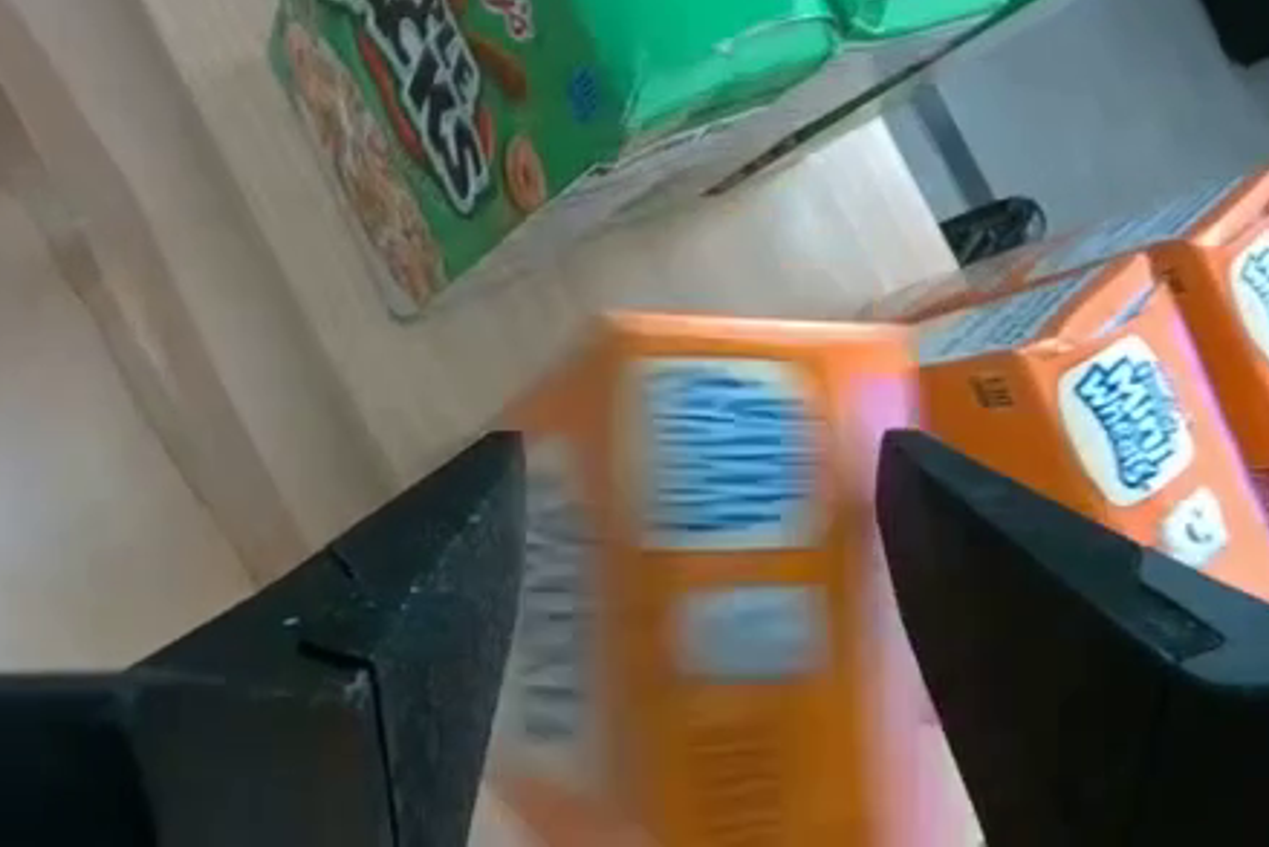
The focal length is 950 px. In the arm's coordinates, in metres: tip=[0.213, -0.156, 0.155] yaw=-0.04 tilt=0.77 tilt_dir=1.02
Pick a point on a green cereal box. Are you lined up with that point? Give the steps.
Green cereal box: pixel (556, 4)
Spot straight below the gripper: (718, 488)
Gap right in the image ≈ -0.020 m
Gap up in the image ≈ 0.063 m
Image right, in the arm's axes = (cos(yaw), sin(yaw)) = (cos(-0.04), sin(-0.04)) = (0.999, -0.040)
Image up, in the arm's axes = (-sin(yaw), cos(yaw)) = (0.040, 0.999)
Move = gap right × image right + gap up × image up = -0.020 × (0.999, -0.040) + 0.063 × (0.040, 0.999) = (-0.017, 0.064) m
Goal = tip + move = (0.213, -0.156) + (-0.017, 0.064) = (0.196, -0.092) m
Distance to move = √((-0.017)² + 0.064²) = 0.066 m
Lined up (within 0.02 m)? 0.066 ≥ 0.02, so no
